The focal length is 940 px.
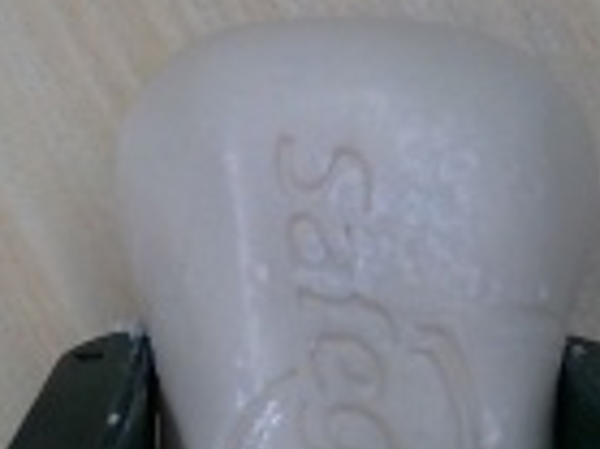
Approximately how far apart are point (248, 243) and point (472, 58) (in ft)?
0.08

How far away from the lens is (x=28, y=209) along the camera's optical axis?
11.9cm

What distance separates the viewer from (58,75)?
4.89 inches

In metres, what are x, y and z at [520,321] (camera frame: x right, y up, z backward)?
(0.018, -0.008, -0.076)

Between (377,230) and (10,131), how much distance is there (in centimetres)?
6.5

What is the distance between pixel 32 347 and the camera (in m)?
0.11

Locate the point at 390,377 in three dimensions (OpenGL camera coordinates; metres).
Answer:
(0.007, -0.012, -0.071)

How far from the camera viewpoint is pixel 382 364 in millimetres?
72

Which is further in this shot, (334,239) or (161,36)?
(161,36)

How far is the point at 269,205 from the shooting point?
75 millimetres

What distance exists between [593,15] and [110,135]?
0.07 metres

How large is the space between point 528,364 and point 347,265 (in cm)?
1.7

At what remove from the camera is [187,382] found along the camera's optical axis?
7.5 centimetres

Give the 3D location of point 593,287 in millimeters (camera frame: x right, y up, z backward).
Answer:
(38, -8, -123)

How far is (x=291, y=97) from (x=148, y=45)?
5.4 centimetres

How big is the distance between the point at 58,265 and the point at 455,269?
6.1 centimetres

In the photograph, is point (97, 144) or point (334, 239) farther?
point (97, 144)

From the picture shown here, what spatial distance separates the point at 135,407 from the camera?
0.08 meters

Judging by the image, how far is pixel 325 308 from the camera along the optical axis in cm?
7.3

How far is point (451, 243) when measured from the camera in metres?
0.07
